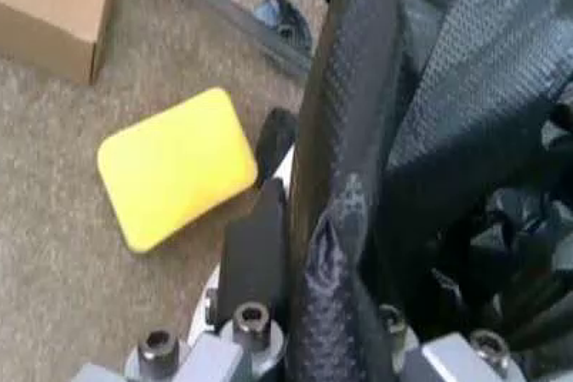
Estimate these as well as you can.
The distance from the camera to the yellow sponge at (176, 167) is 36 centimeters.
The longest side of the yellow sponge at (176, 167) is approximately 11 centimeters.
